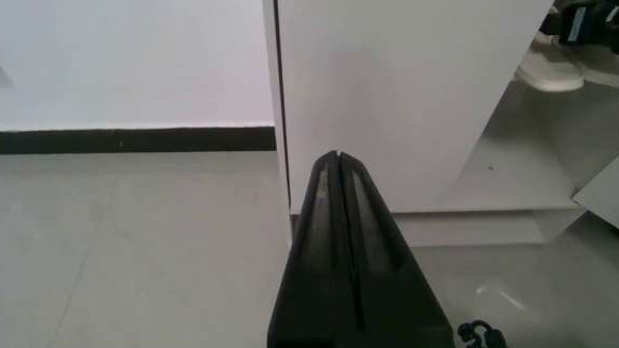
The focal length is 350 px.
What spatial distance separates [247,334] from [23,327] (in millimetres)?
329

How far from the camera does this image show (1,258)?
1.853 ft

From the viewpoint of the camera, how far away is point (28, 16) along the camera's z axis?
0.502 m

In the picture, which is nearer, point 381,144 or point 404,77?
point 404,77

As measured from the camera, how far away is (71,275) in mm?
547

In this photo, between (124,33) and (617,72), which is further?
(124,33)

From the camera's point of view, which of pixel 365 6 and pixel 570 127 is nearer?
pixel 365 6

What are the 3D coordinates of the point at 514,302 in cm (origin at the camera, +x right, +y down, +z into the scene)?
(31.6, 19.9, 52.9)

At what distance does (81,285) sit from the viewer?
1.762 ft

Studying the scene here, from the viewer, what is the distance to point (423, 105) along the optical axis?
1.115 ft

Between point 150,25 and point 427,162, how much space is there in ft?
1.439

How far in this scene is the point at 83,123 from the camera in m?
0.645

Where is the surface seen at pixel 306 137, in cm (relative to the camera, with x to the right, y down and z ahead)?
(-0.3, -3.8, 36.7)

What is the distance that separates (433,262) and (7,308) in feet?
2.175

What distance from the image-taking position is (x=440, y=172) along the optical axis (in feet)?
1.377

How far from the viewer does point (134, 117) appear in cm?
63.8

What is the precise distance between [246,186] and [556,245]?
0.552 m

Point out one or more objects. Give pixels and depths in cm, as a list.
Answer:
- tiled floor [130, 248]: 57.5 cm
